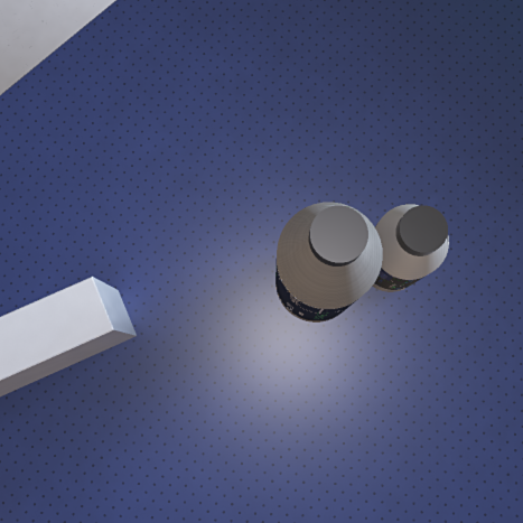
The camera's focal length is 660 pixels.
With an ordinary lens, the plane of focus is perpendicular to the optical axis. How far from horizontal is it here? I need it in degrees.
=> ~9°
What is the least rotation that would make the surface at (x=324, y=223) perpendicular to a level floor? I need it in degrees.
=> ~90°
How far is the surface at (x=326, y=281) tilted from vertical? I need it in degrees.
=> ~26°
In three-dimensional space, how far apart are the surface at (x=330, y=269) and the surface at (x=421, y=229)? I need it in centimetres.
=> ~8 centimetres
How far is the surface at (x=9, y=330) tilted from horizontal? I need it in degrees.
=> ~0°
